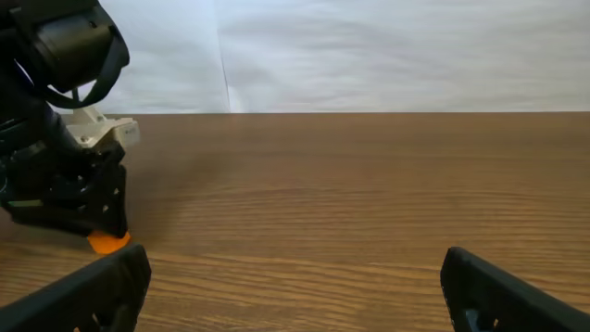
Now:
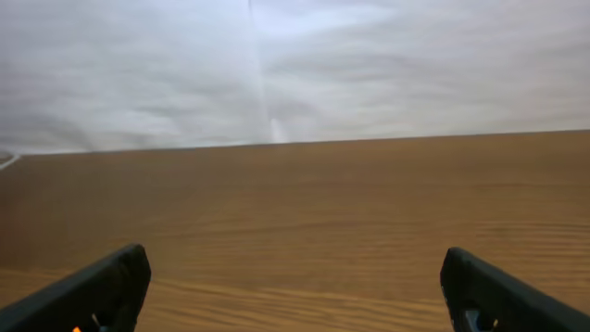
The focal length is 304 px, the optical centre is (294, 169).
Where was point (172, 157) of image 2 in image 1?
hidden
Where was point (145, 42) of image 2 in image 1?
out of view
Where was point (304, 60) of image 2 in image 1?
[265, 24]
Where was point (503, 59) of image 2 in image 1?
[461, 37]
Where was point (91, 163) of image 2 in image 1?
hidden
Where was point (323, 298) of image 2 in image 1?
[274, 263]
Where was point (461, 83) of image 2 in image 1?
[421, 58]
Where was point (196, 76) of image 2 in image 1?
[146, 34]
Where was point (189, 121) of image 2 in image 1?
[137, 84]
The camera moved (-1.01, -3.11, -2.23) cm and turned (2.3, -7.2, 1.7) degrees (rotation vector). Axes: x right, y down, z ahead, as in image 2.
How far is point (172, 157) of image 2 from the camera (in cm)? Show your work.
Match in image 1: hidden, so can't triangulate
Depth ≈ 72.1 cm
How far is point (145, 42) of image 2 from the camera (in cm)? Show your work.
Match in image 1: out of view, so can't triangulate
Depth ≈ 63.8 cm
